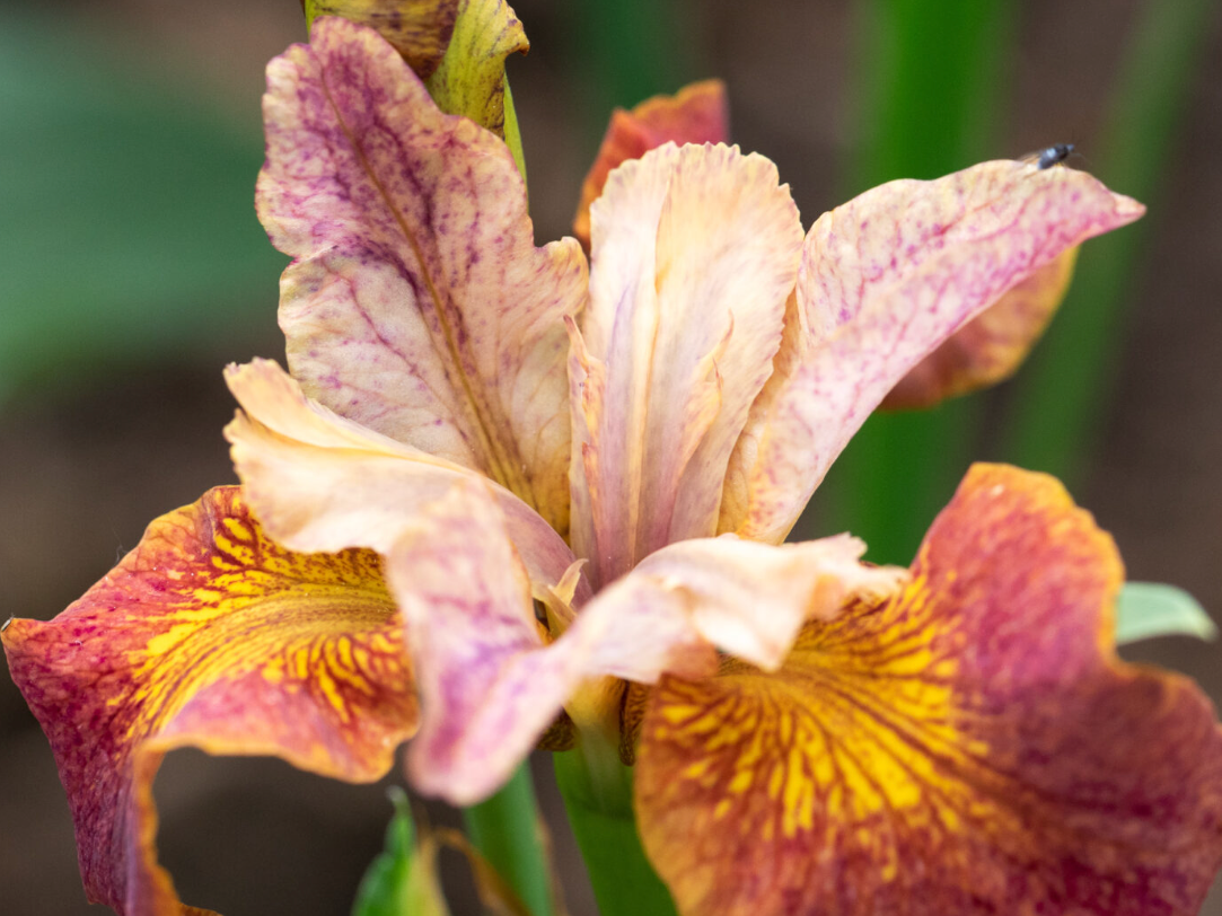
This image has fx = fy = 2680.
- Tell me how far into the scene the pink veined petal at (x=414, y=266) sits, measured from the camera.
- 18.7 cm
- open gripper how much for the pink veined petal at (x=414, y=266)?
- 1.9 cm
